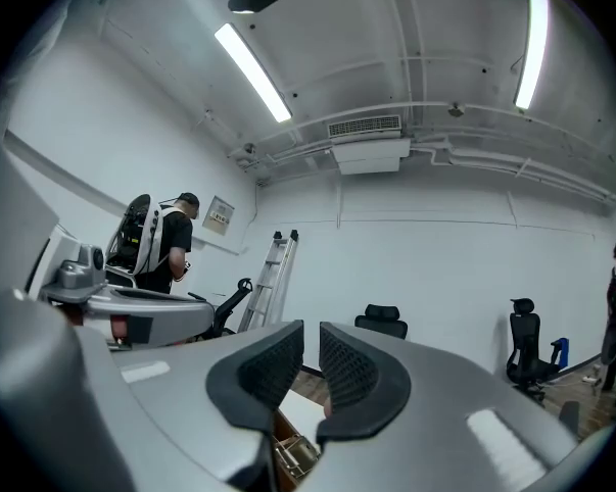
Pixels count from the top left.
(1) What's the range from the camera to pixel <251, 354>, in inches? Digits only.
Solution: 2.3
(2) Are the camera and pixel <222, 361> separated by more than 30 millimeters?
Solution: yes
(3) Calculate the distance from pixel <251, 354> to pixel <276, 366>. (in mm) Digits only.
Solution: 23
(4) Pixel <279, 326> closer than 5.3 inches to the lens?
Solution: yes
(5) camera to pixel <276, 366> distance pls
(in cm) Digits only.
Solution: 7.0
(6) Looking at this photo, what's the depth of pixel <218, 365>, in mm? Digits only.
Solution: 47
